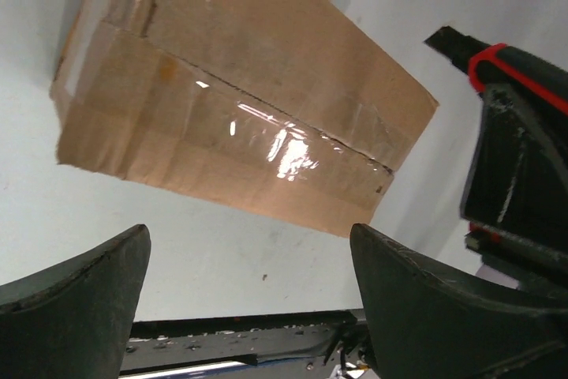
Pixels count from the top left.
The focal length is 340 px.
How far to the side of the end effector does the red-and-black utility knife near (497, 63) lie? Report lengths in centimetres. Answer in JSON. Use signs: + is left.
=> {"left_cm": -13.1}
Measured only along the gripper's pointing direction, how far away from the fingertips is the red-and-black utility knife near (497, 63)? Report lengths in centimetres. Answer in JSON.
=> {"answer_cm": 8.2}
